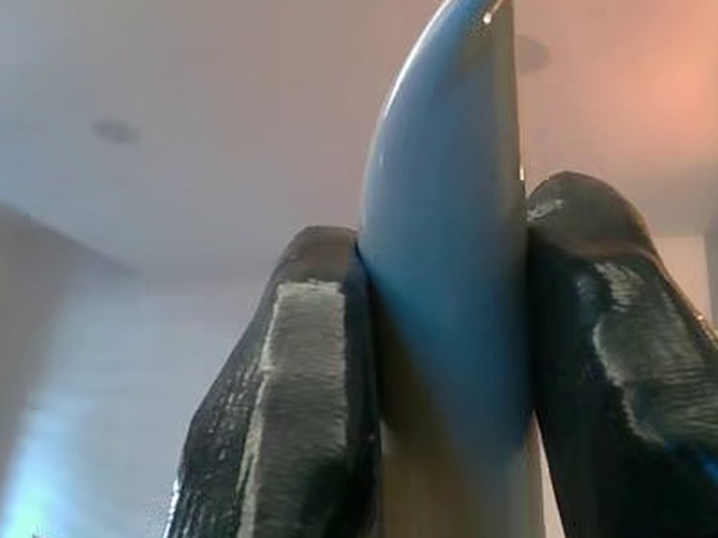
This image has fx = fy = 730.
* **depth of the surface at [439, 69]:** 7 centimetres.
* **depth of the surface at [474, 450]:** 8 centimetres.
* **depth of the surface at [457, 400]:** 8 centimetres.
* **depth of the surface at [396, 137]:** 8 centimetres.
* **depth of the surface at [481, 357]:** 8 centimetres.
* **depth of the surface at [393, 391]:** 8 centimetres.
